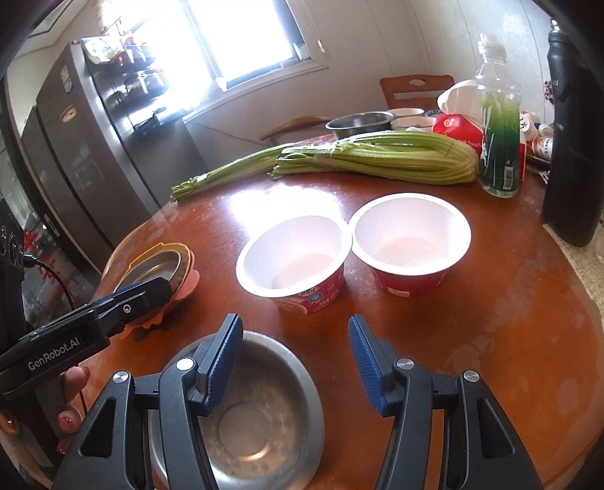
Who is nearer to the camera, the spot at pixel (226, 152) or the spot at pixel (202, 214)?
spot at pixel (202, 214)
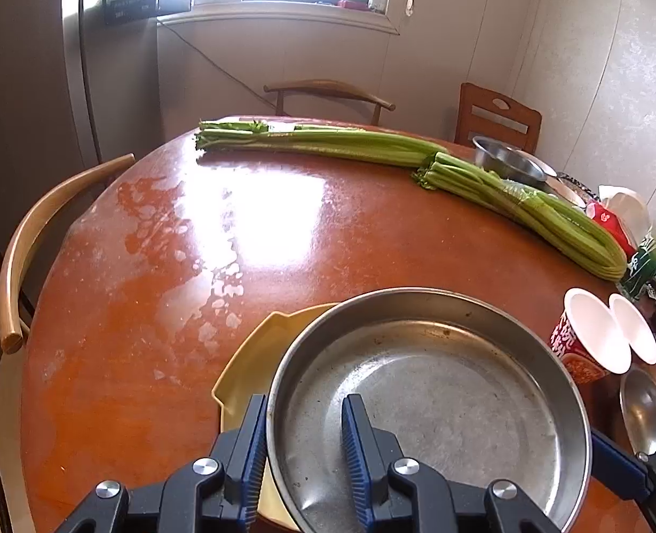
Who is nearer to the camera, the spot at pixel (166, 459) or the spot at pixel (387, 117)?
spot at pixel (166, 459)
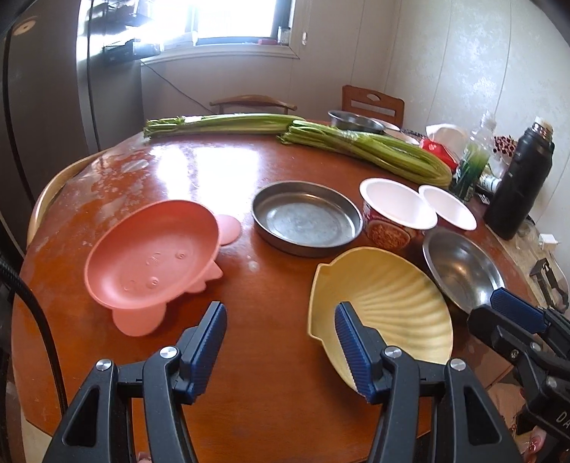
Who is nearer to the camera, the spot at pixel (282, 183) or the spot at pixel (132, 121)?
spot at pixel (282, 183)
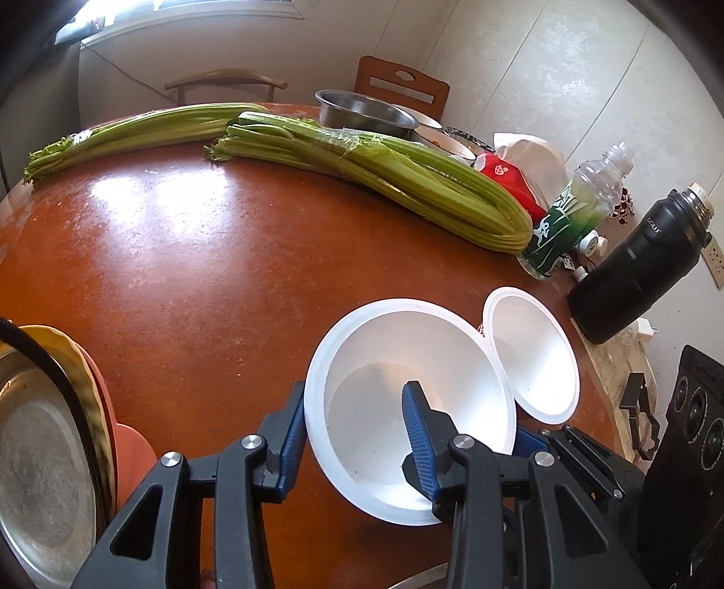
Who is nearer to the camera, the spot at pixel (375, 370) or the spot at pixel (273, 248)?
spot at pixel (375, 370)
